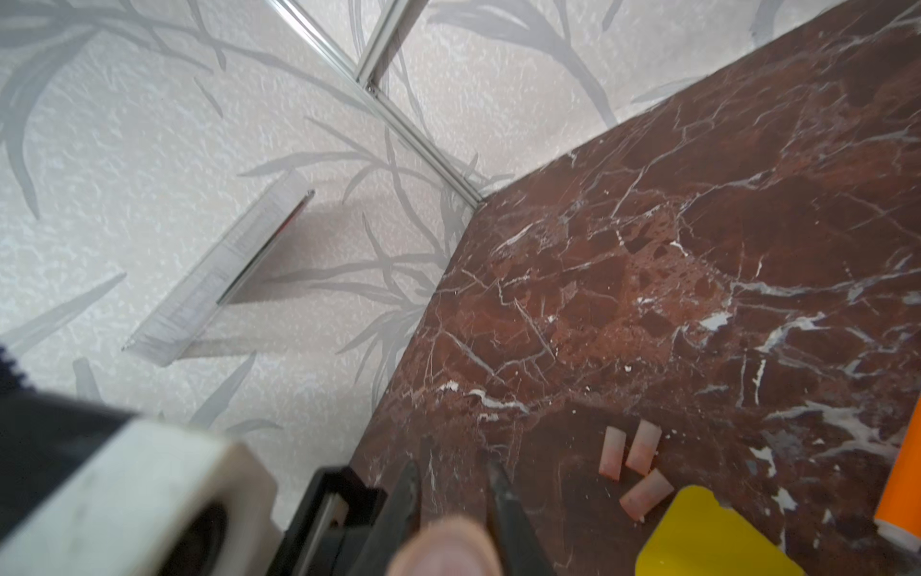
side-to-side offset of the yellow toy shovel at pixel (708,533) from fingertips
(A) left 0.157 meters
(B) right 0.157 meters
(B) right 0.157 meters
What's the along-axis gap between the gripper tips and the yellow toy shovel at pixel (708,533)?
(A) 0.029 meters
(B) 0.048 meters
(B) 0.048 meters
